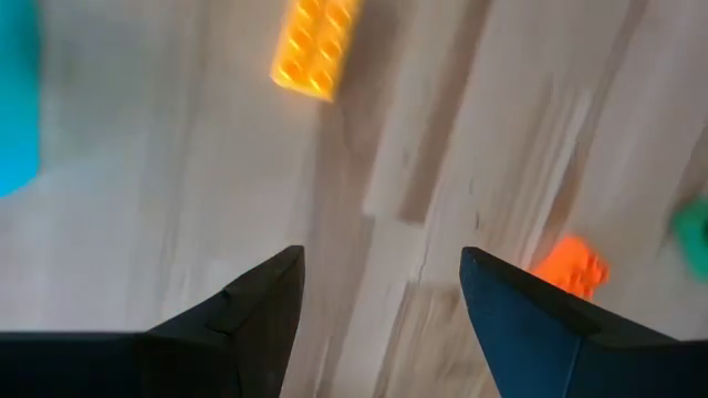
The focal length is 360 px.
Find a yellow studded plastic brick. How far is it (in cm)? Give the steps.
Location: (315, 37)
Edges: (281, 33), (346, 51)
Size in the image = sqrt((346 - 281)^2 + (51 - 33)^2) = 67 px
Physical size: about 3.4 cm
Distance from the camera = focal length * physical size / size in the image = 360 * 3.4 / 67 = 18.3 cm
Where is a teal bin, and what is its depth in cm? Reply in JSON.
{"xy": [18, 122], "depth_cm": 17.9}
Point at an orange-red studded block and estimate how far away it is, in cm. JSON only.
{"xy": [573, 269], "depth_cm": 25.9}
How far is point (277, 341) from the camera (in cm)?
7.9
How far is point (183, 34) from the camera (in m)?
0.19
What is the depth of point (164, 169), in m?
0.21
